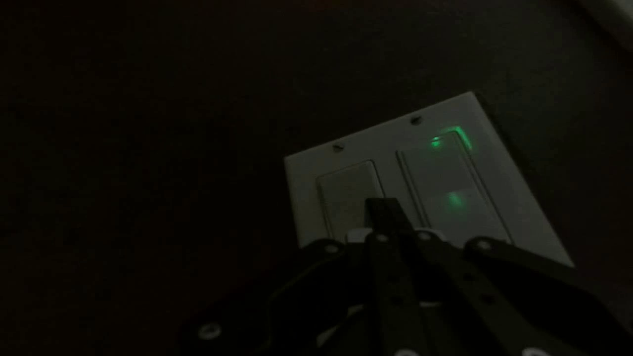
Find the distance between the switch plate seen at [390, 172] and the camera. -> ~18.7 centimeters
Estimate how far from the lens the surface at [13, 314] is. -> ~22.8 centimeters
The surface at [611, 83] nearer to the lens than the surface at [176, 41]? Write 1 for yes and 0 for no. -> 1
